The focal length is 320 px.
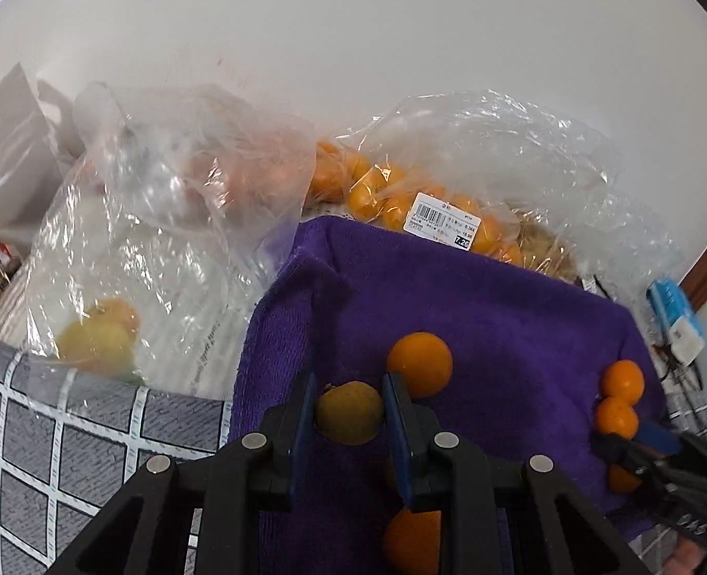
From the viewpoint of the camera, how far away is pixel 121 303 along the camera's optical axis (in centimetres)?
14.3

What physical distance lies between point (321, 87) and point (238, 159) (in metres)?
0.15

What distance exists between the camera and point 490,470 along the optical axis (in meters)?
0.06

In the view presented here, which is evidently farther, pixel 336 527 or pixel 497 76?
pixel 497 76

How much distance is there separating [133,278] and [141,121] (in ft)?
0.35

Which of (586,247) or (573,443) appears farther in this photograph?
(586,247)

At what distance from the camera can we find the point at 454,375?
0.576ft

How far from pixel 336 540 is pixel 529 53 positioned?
40.3 centimetres

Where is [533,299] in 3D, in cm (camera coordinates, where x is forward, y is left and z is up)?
(22.3, -14.2, -0.9)

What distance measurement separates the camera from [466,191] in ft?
0.88

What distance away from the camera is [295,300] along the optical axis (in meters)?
0.14

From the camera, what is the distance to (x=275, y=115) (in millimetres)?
288

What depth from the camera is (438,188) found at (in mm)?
260

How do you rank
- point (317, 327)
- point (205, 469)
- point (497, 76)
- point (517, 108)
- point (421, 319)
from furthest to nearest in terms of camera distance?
1. point (497, 76)
2. point (517, 108)
3. point (421, 319)
4. point (317, 327)
5. point (205, 469)

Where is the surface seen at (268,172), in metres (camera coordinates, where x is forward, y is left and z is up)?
(0.193, 0.055, 0.075)

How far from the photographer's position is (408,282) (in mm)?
202

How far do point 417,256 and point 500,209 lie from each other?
0.458 feet

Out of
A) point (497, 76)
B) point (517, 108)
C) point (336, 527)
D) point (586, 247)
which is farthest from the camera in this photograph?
point (586, 247)

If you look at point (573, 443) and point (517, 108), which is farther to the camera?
point (517, 108)

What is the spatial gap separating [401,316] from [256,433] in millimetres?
132

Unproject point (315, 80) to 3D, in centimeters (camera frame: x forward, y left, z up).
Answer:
(26.6, 3.7, 20.5)

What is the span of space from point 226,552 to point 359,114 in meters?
0.34

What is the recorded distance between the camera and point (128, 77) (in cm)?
24.1
